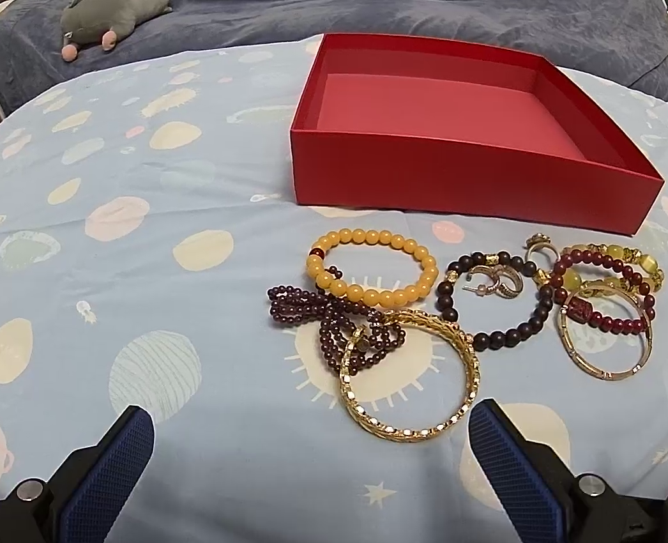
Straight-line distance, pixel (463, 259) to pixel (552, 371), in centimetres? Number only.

7.4

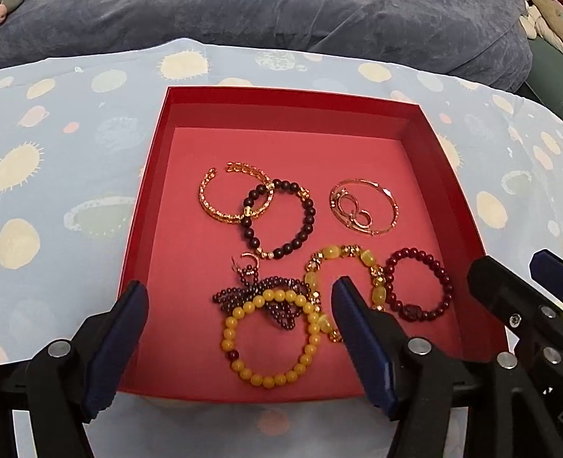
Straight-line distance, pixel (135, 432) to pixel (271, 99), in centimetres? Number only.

28.2

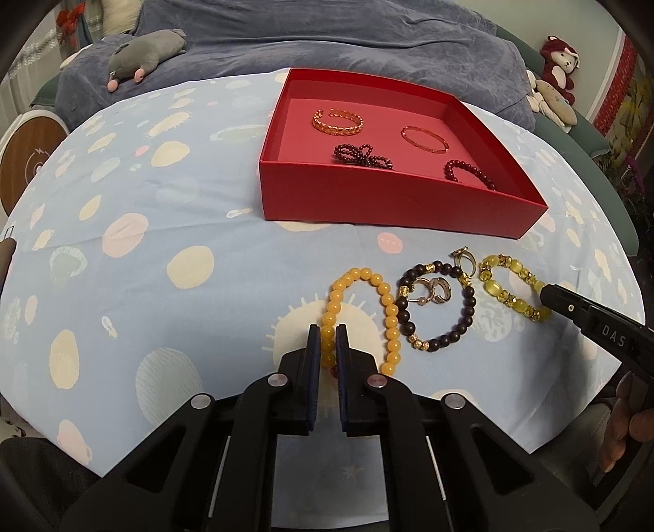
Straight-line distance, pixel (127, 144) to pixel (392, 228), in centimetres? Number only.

34.5

